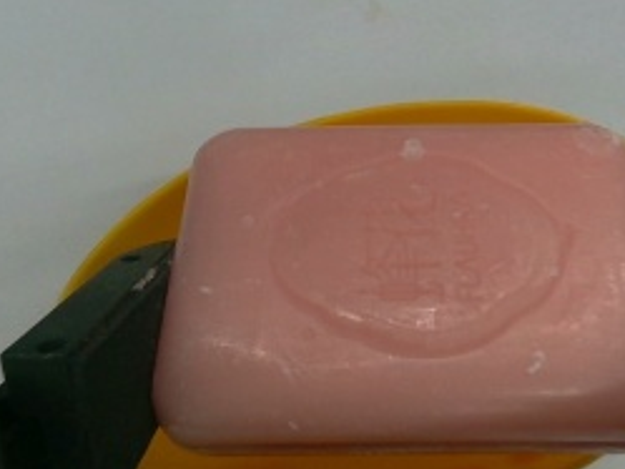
Looking through the camera, pixel 267,427 is about seven centimetres away.
The camera is separated from the pink soap bar at pixel 425,297 by seven centimetres.
The z-distance from the camera to pixel 46,364 is six centimetres.
The distance between the lens and pixel 400,247 is seven centimetres.
Straight-line distance, pixel 558,352 to the pink soap bar at pixel 425,297: two centimetres.
Pixel 596,71 sits eighteen centimetres from the camera.
Pixel 558,352 lies at roughly seven centimetres from the camera.
